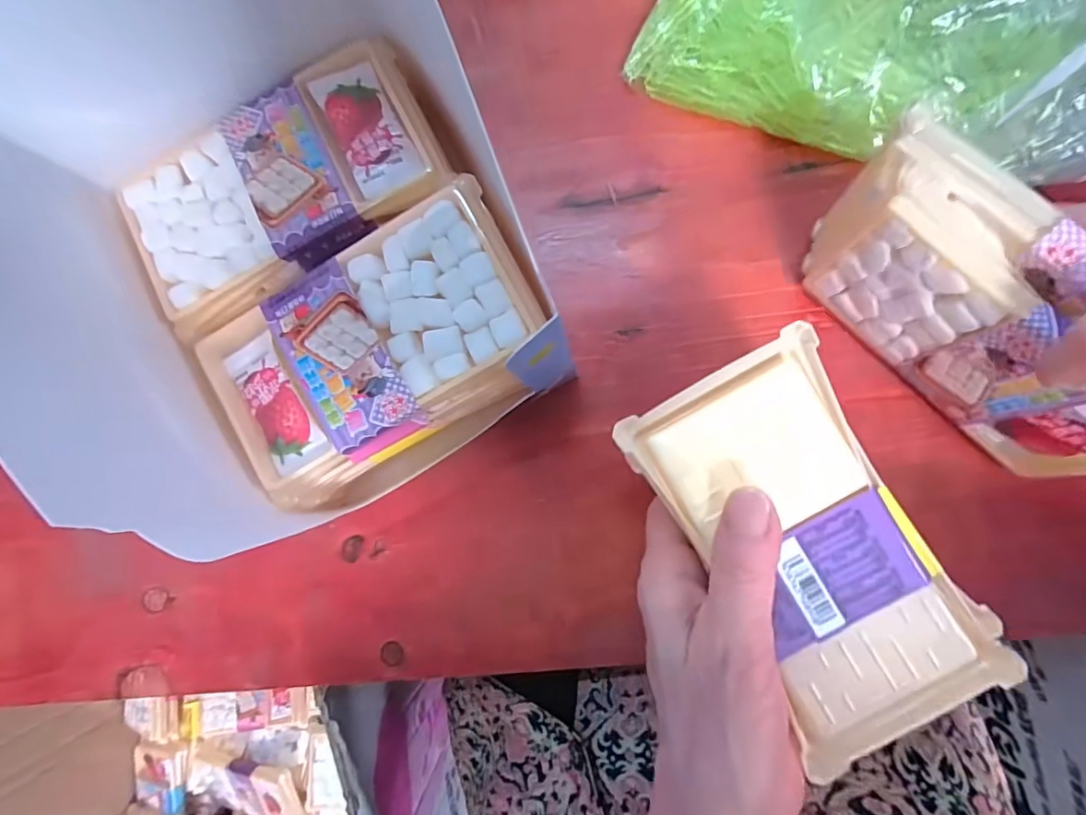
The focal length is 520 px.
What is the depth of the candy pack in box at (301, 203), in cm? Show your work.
Edges: (147, 275), (417, 102)
Real size ≈ 13.5 cm
Size in the image = √((417 − 147)² + (275 − 102)²) = 321 px
Depth = focal length × real size ÷ size in the image = 520 × 13.5 ÷ 321 = 21.9 cm
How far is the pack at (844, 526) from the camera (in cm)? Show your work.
Edges: (717, 369), (923, 726)
Real size ≈ 14.9 cm
Size in the image = √((923 − 717)² + (726 − 369)²) = 412 px
Depth = focal length × real size ÷ size in the image = 520 × 14.9 ÷ 412 = 18.8 cm
